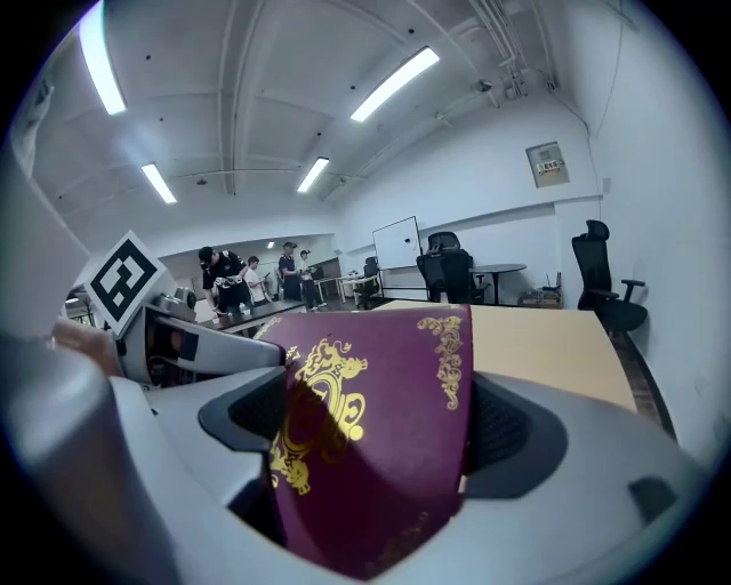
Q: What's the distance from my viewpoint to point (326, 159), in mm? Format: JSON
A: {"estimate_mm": 2360}
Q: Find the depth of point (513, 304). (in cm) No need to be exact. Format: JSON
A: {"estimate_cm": 214}
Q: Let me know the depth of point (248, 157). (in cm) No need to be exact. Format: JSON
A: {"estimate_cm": 238}
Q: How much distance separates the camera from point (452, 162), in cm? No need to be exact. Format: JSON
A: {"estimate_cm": 222}
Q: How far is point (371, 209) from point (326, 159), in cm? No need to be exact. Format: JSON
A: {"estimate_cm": 172}
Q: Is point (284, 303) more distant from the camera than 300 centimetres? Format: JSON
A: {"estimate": false}
